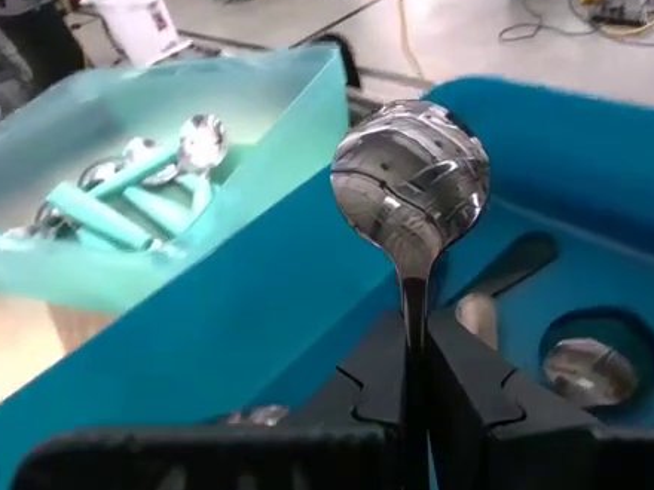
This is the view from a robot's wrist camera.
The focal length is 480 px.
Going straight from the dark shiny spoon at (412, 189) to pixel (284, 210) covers 11 centimeters.
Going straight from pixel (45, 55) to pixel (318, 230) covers 372 centimeters.
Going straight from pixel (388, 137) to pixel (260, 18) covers 398 centimeters.
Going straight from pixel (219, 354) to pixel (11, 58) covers 420 centimeters.
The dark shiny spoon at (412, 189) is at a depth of 9 centimeters.
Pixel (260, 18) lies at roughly 367 centimeters from the camera.
